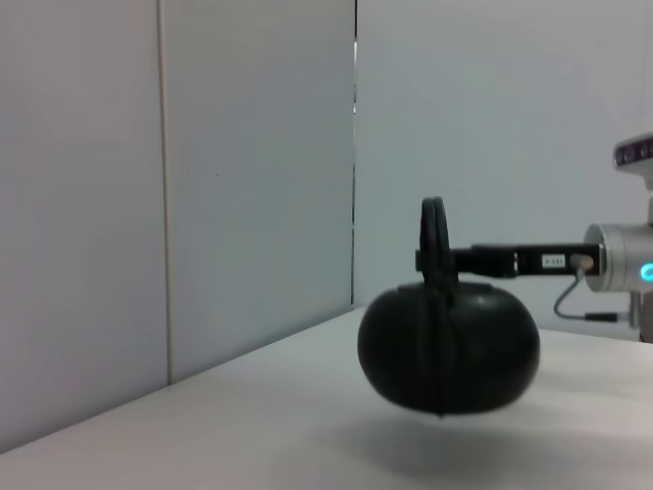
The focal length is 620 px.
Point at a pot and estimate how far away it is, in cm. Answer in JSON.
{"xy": [448, 351], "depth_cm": 37.9}
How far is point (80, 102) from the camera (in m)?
0.522
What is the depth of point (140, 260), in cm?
58.7
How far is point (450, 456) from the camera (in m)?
0.466
